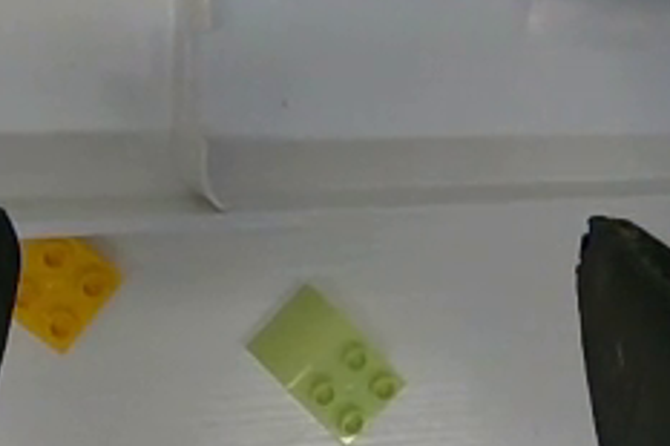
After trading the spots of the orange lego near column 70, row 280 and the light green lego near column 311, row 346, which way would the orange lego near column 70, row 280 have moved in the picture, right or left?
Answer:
right
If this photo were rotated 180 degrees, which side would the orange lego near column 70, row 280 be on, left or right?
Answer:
right
